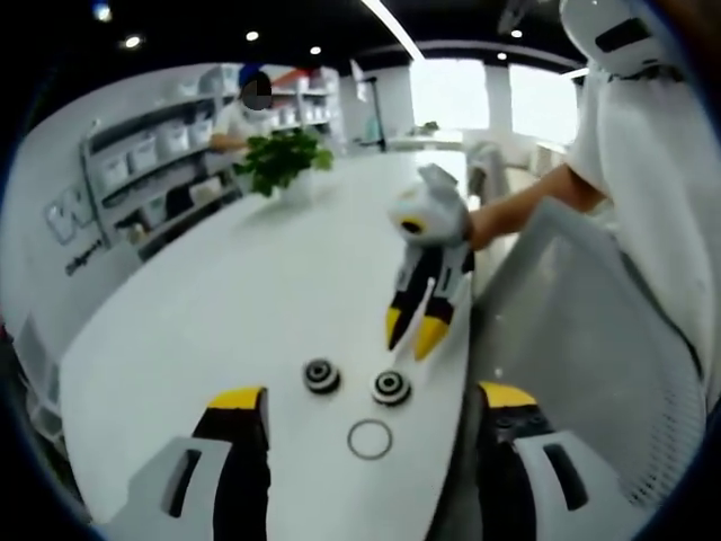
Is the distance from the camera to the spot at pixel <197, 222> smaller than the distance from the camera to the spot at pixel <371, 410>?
Nope

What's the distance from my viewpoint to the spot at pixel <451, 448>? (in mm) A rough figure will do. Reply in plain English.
Roughly 176mm from the viewpoint.

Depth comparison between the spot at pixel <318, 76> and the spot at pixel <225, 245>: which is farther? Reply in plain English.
The spot at pixel <318, 76> is the more distant one.

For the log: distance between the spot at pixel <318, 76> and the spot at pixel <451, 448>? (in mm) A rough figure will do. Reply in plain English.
Estimated: 4671mm.

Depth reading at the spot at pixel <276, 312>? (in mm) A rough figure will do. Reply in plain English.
The spot at pixel <276, 312> sits about 372mm away.

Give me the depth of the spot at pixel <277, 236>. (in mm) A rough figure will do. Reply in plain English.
I'd estimate 632mm.

